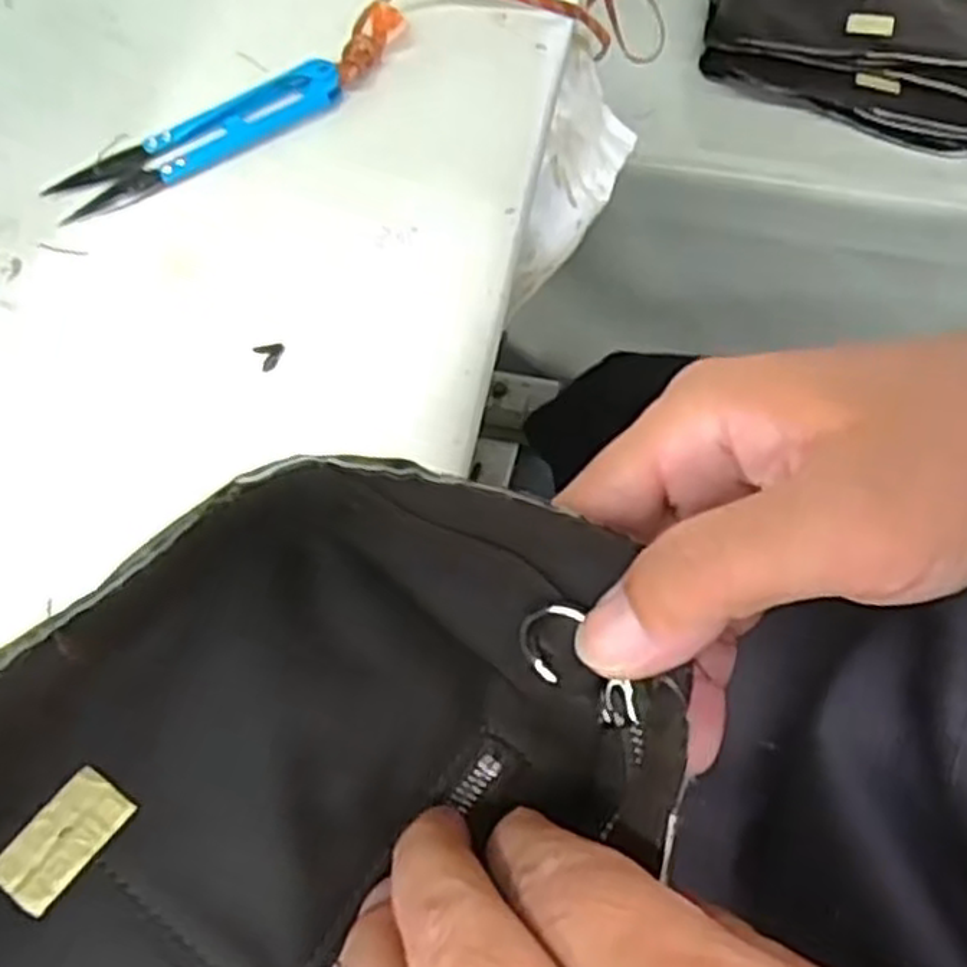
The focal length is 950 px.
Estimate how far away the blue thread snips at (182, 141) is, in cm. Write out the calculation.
Edges: (65, 219), (341, 86)
Actual span ≈ 10.2 cm
Span in the image = √((341 − 65)² + (219 − 86)²) = 306 px
Depth = focal length × actual span / span in the image = 950 × 10.2 / 306 = 31.7 cm
